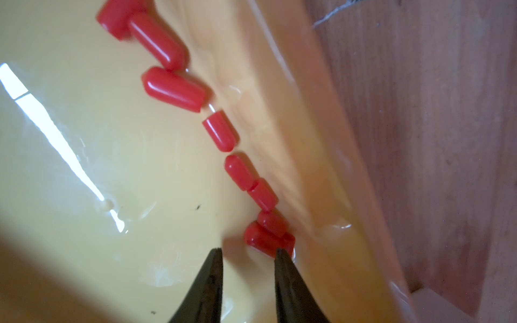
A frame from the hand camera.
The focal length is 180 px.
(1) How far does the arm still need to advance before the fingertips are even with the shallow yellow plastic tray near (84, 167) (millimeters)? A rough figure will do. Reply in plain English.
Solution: The forward offset of the shallow yellow plastic tray near (84, 167) from the gripper's fingertips along the gripper's pointing direction is 8 millimetres.
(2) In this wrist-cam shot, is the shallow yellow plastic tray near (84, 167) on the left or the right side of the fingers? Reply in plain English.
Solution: Measured against the claw, the shallow yellow plastic tray near (84, 167) lies left.
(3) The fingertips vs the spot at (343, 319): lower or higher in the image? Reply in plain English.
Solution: In the image, the fingertips appear higher than the spot at (343, 319).
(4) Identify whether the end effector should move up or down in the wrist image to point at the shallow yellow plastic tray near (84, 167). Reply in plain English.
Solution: In this camera frame, the fingers aim at the shallow yellow plastic tray near (84, 167) once they move up.
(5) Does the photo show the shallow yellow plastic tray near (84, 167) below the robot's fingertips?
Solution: No.
